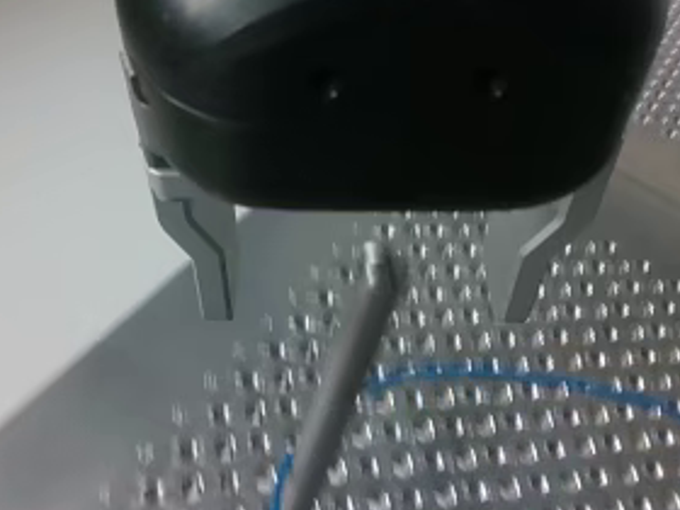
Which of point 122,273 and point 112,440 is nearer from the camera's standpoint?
point 112,440

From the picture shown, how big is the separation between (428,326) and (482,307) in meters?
0.033

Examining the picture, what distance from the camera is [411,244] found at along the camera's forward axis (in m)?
0.386

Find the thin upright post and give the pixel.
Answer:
(341, 375)

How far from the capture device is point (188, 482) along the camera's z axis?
0.904 ft

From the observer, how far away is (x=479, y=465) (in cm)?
30.8

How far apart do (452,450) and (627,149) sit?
0.269m

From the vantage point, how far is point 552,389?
0.346 meters

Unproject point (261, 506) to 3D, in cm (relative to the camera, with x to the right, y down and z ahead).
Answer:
(-3.0, 9.4, 27.6)

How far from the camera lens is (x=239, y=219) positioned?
0.372 metres

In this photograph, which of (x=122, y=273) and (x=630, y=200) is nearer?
(x=122, y=273)

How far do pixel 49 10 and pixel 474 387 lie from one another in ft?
1.152

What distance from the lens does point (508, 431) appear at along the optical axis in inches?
12.69

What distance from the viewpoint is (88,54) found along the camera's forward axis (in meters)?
0.443

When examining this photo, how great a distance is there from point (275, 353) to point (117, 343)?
2.65 inches

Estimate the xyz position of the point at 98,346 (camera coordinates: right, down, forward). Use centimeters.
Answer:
(-10.1, 3.8, 30.6)

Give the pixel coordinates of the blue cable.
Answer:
(540, 380)

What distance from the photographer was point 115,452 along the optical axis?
0.277 meters

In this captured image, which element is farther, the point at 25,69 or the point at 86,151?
the point at 25,69
